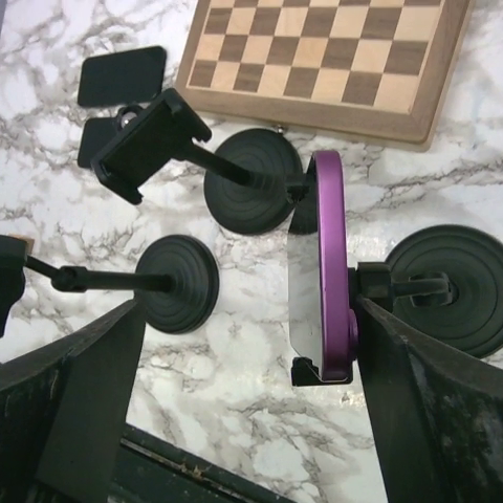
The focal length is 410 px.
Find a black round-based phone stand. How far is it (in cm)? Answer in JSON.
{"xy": [176, 311], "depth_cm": 44.7}
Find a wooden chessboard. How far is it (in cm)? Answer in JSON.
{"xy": [358, 68], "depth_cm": 36.8}
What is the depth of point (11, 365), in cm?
8.9
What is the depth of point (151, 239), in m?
0.49
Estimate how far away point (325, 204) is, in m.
0.14
